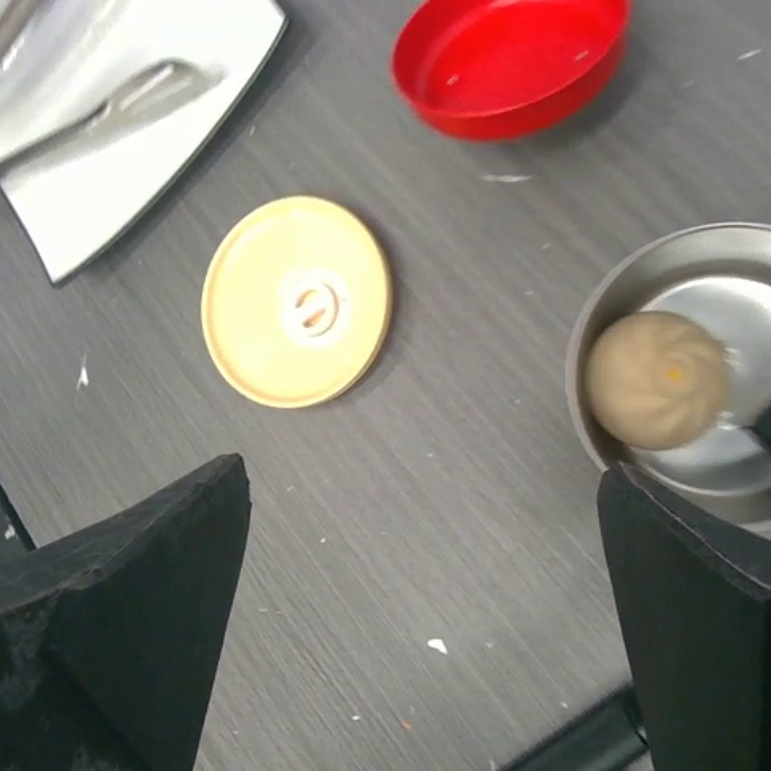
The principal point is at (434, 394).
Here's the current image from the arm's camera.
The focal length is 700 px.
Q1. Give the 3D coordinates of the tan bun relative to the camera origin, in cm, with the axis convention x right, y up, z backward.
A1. (8.9, 0.7, -27.8)

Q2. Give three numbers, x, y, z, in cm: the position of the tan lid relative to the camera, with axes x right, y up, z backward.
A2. (-7.4, 6.2, -38.1)

